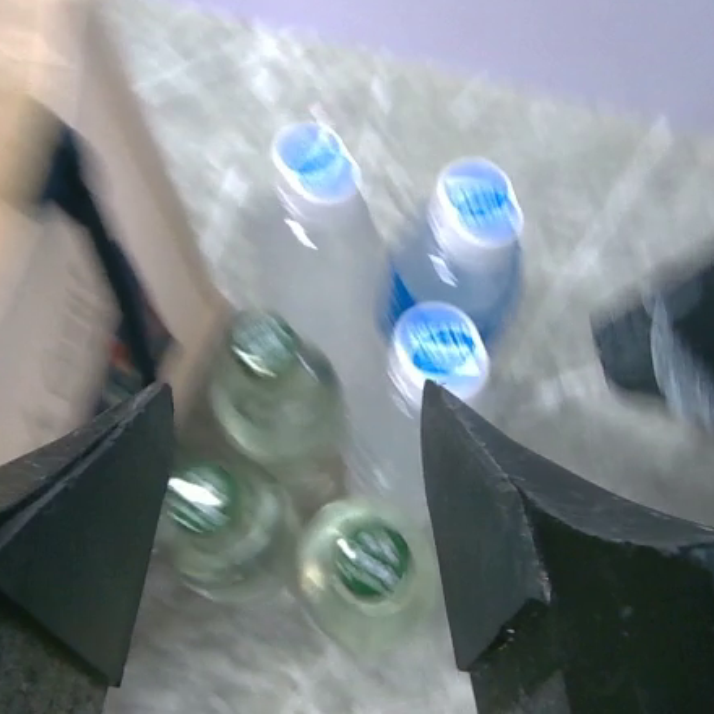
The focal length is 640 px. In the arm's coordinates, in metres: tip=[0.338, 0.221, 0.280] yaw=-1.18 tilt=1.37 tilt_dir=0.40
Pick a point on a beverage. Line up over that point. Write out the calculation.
Beverage: at (229, 520)
Going straight down, the gripper lands at: (334, 558)
Error right in the picture ≈ -0.034 m
Error up in the picture ≈ -0.009 m (measured parallel to the ground, though from here the point appears above the landing spot)
Picture right, in the arm's axes = (cos(yaw), sin(yaw)) = (cos(-1.18), sin(-1.18)) = (0.381, -0.925)
Picture up, in the arm's axes = (-sin(yaw), cos(yaw)) = (0.925, 0.381)
Move = error right × picture right + error up × picture up = -0.034 × (0.381, -0.925) + (-0.009) × (0.925, 0.381) = (-0.021, 0.028) m
Target = tip + move = (0.338, 0.221) + (-0.021, 0.028) = (0.317, 0.249) m
Distance to move = √((-0.021)² + 0.028²) = 0.035 m
Lined up before the move (within 0.02 m)? 0.035 ≥ 0.02, so no
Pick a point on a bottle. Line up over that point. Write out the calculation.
Bottle: at (460, 255)
Going straight down, the gripper lands at: (334, 558)
Error right in the picture ≈ 0.058 m
Error up in the picture ≈ 0.091 m
Picture right, in the arm's axes = (cos(yaw), sin(yaw)) = (cos(-1.18), sin(-1.18)) = (0.381, -0.925)
Picture up, in the arm's axes = (-sin(yaw), cos(yaw)) = (0.925, 0.381)
Move = error right × picture right + error up × picture up = 0.058 × (0.381, -0.925) + 0.091 × (0.925, 0.381) = (0.106, -0.019) m
Target = tip + move = (0.338, 0.221) + (0.106, -0.019) = (0.444, 0.202) m
Distance to move = √(0.106² + (-0.019)²) = 0.108 m
Lined up before the move (within 0.02 m)? 0.108 ≥ 0.02, so no
